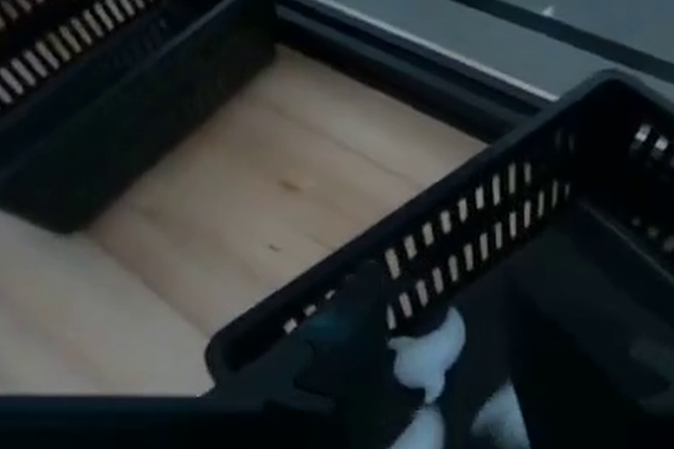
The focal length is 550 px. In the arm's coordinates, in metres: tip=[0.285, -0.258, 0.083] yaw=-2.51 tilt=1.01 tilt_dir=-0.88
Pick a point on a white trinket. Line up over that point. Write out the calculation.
White trinket: at (427, 353)
Spot straight below the gripper: (446, 405)
Offset right in the image ≈ -0.005 m
Offset up in the image ≈ 0.014 m
Image right, in the arm's axes = (cos(yaw), sin(yaw)) = (cos(-2.51), sin(-2.51)) = (-0.807, -0.590)
Image up, in the arm's axes = (-sin(yaw), cos(yaw)) = (0.590, -0.807)
Move = offset right * image right + offset up * image up = -0.005 * (-0.807, -0.590) + 0.014 * (0.590, -0.807) = (0.012, -0.008) m
New position = tip + move = (0.285, -0.258) + (0.012, -0.008) = (0.297, -0.266) m
Length of the move = sqrt(0.012^2 + (-0.008)^2) = 0.014 m
Lined up before the move (within 0.02 m)? 0.014 < 0.02, so yes
